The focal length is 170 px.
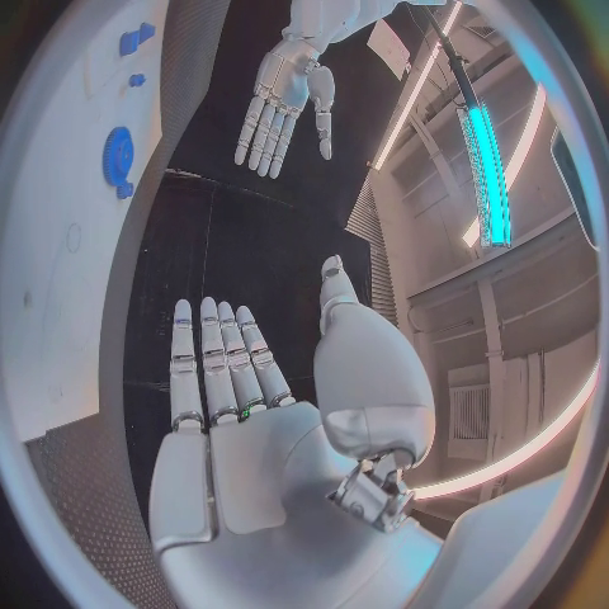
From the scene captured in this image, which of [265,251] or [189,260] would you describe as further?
[265,251]

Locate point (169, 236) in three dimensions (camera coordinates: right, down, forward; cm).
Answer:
(-62.0, -25.8, 65.8)

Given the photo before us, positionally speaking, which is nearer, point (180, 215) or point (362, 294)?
point (180, 215)

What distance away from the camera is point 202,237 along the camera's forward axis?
2.428 ft

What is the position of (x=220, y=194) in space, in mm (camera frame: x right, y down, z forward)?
(-433, -481, 812)

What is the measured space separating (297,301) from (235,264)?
1.189 ft

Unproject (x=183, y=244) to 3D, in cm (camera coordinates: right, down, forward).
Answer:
(-55.2, -22.8, 69.0)

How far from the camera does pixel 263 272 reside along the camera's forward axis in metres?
0.868

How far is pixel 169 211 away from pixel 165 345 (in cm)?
52.3

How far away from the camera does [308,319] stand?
0.939 metres

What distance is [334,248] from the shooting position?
113.0 cm

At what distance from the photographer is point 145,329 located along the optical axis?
1.844 ft

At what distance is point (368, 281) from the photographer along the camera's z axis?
4.112 feet

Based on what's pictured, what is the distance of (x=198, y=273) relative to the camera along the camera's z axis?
2.348ft

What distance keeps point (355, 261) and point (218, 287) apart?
3.081 ft

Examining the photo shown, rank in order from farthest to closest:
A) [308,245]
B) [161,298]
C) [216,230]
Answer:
[308,245], [216,230], [161,298]

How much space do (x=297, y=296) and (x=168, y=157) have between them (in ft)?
2.510

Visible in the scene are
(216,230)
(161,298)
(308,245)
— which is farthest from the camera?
(308,245)

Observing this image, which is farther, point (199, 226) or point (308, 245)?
point (308, 245)

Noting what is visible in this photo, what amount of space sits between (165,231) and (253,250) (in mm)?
458

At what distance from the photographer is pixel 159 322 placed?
59.9 cm

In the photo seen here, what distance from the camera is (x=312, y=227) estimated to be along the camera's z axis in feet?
3.509

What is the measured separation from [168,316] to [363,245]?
1351mm
